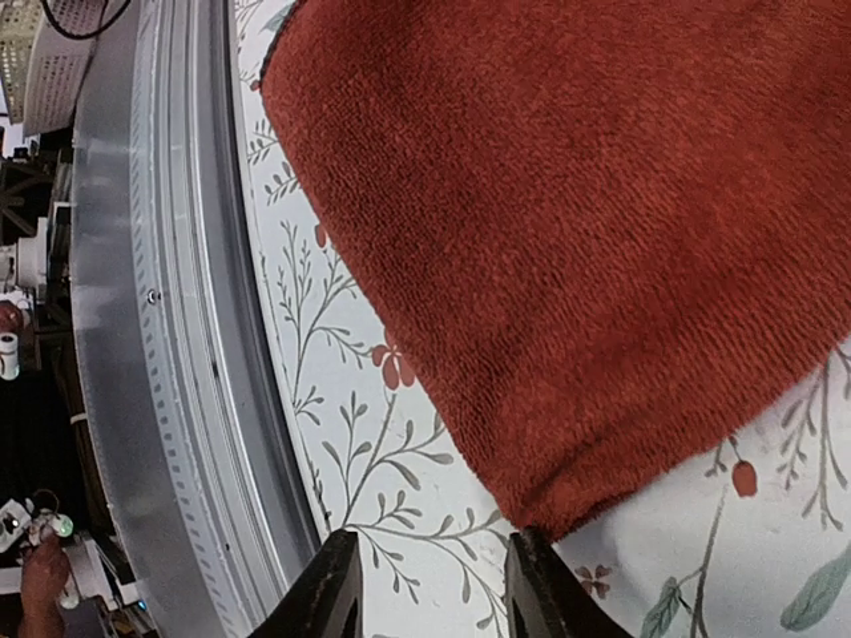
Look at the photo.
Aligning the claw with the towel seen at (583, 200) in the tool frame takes 2.8 cm right and 7.3 cm up.
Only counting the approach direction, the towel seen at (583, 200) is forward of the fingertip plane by 2.0 cm.
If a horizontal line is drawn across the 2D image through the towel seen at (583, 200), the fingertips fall below it.
